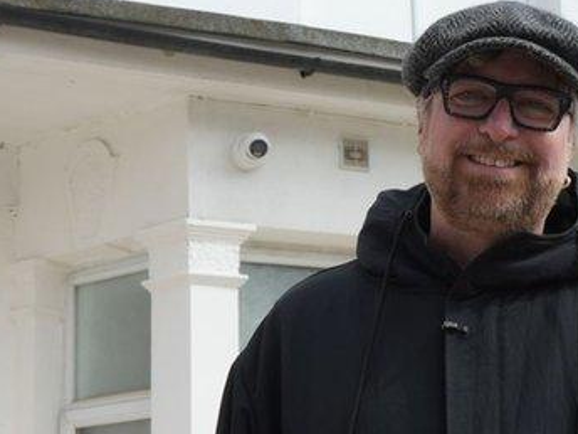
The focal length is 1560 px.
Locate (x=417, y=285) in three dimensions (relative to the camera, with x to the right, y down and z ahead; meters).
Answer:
(0.19, 0.10, 2.34)

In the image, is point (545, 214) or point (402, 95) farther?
point (402, 95)

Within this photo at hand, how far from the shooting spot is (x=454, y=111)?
2.30m

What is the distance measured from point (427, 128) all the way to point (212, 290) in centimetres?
365

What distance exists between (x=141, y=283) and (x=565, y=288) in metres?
4.02

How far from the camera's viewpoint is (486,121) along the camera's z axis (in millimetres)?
2280

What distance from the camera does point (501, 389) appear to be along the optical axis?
219 cm

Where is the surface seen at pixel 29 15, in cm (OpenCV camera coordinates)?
(-89, -69, 540)

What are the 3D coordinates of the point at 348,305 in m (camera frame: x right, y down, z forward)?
(0.09, 0.13, 2.37)

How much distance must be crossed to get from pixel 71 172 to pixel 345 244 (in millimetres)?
1160

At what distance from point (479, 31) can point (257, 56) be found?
11.8 ft

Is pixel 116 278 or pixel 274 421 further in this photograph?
pixel 116 278

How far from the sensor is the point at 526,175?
2.29 m

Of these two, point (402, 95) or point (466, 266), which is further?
point (402, 95)

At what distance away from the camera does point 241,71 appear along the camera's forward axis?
589 centimetres

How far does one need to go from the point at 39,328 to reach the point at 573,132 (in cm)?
441

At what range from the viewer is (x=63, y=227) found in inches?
251

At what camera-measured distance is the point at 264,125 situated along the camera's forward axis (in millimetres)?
6186

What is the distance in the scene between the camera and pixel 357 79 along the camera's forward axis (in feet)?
19.9

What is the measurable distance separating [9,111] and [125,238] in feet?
2.21

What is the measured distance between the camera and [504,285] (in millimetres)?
2275
